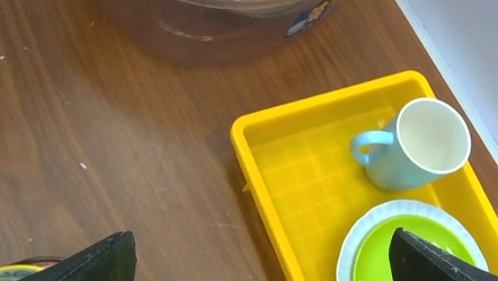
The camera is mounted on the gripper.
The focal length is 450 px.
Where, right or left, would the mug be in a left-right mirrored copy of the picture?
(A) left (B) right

A

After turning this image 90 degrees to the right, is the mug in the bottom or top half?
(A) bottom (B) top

A

